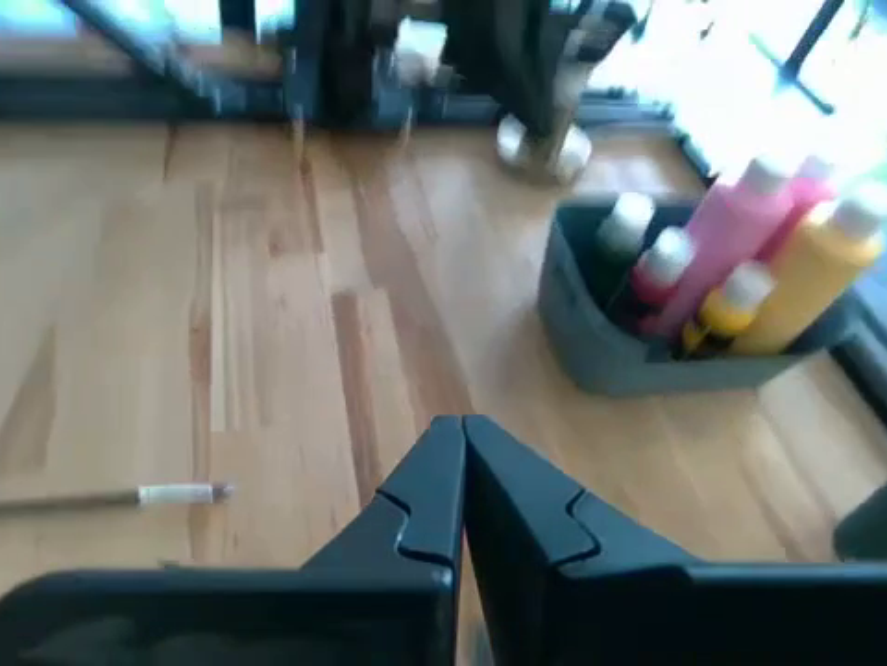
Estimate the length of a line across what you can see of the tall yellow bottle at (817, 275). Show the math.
True size ≈ 5.0 cm
Endpoints: (786, 243), (838, 297)
Apparent size = √((838 − 786)² + (297 − 243)²) = 75 px
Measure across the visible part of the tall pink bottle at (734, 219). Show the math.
True size ≈ 12.7 cm
Endpoints: (658, 317), (780, 162)
Apparent size = √((780 − 658)² + (317 − 162)²) = 197 px
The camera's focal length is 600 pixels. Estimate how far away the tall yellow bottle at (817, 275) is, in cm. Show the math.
Depth = focal length × true size / apparent size = 600 × 5.0 / 75 = 40.0 cm
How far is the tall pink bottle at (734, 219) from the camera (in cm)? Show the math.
Depth = focal length × true size / apparent size = 600 × 12.7 / 197 = 38.7 cm
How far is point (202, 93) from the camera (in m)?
0.56
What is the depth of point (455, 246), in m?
0.52
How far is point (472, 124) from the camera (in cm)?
63.9
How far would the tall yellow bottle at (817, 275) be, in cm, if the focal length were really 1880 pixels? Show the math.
Depth = focal length × true size / apparent size = 1880 × 5.0 / 75 = 125.3 cm
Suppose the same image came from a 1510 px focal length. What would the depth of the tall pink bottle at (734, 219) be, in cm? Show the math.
Depth = focal length × true size / apparent size = 1510 × 12.7 / 197 = 97.3 cm
